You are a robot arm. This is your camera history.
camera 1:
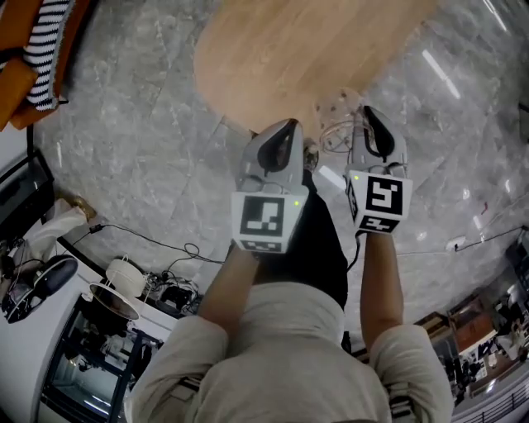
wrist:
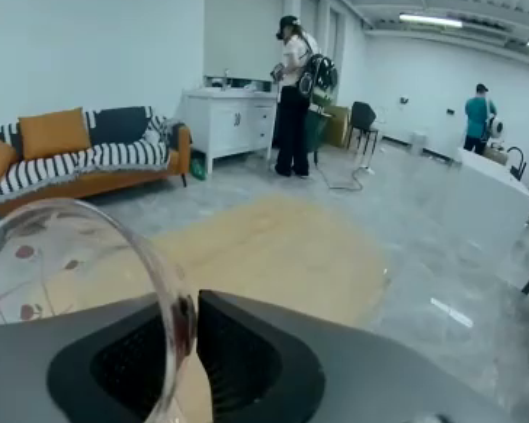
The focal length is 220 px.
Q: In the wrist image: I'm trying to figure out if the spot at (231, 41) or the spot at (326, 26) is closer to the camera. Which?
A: spot at (231, 41)
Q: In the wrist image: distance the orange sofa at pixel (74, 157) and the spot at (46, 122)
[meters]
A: 0.41
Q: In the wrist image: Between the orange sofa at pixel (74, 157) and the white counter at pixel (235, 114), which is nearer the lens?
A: orange sofa
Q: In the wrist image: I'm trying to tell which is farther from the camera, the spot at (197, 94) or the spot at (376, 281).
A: spot at (197, 94)
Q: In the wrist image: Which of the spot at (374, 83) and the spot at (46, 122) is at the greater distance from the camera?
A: spot at (374, 83)
